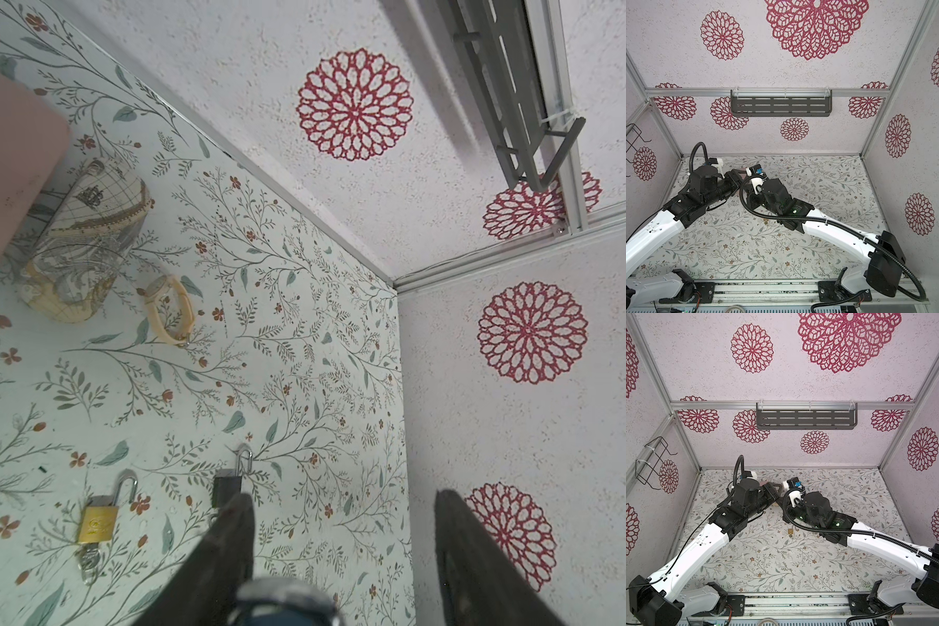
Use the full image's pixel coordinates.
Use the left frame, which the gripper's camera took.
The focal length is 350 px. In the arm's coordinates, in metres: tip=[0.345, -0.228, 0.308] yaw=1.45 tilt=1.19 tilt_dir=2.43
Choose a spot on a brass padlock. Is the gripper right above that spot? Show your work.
Brass padlock: pixel (97, 523)
Where the gripper would land: (3, 491)
Gap right in the image: about 0.064 m
Gap up in the image: about -0.023 m
Image right, in the arm's axes = (cos(yaw), sin(yaw)) = (cos(1.45), sin(1.45)) = (0.121, 0.993)
Image up, in the arm's axes = (-sin(yaw), cos(yaw)) = (-0.993, 0.121)
Move = gap right * image right + gap up * image up = 0.064 * (0.121, 0.993) + (-0.023) * (-0.993, 0.121) = (0.031, 0.061) m
Goal = tip + move = (0.345, -0.228) + (0.031, 0.061) = (0.376, -0.167) m
Distance to move = sqrt(0.031^2 + 0.061^2) = 0.068 m
Lined up (within 0.02 m)? 0.068 >= 0.02, so no
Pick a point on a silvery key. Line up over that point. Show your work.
Silvery key: pixel (86, 561)
Where the gripper would land: (3, 491)
Gap right in the image: about 0.066 m
Gap up in the image: about -0.049 m
Image right, in the arm's axes = (cos(yaw), sin(yaw)) = (cos(1.45), sin(1.45)) = (0.121, 0.993)
Image up, in the arm's axes = (-sin(yaw), cos(yaw)) = (-0.993, 0.121)
Move = gap right * image right + gap up * image up = 0.066 * (0.121, 0.993) + (-0.049) * (-0.993, 0.121) = (0.057, 0.060) m
Goal = tip + move = (0.345, -0.228) + (0.057, 0.060) = (0.402, -0.168) m
Distance to move = sqrt(0.057^2 + 0.060^2) = 0.083 m
Lined up to begin with (within 0.02 m)? 0.083 >= 0.02, so no
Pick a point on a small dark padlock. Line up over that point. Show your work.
Small dark padlock: pixel (225, 488)
Where the gripper would land: (3, 491)
Gap right in the image: about 0.184 m
Gap up in the image: about -0.001 m
Image right, in the arm's axes = (cos(yaw), sin(yaw)) = (cos(1.45), sin(1.45)) = (0.121, 0.993)
Image up, in the arm's axes = (-sin(yaw), cos(yaw)) = (-0.993, 0.121)
Move = gap right * image right + gap up * image up = 0.184 * (0.121, 0.993) + (-0.001) * (-0.993, 0.121) = (0.023, 0.183) m
Goal = tip + move = (0.345, -0.228) + (0.023, 0.183) = (0.368, -0.045) m
Distance to move = sqrt(0.023^2 + 0.183^2) = 0.184 m
Lined up to begin with (within 0.02 m)? 0.184 >= 0.02, so no
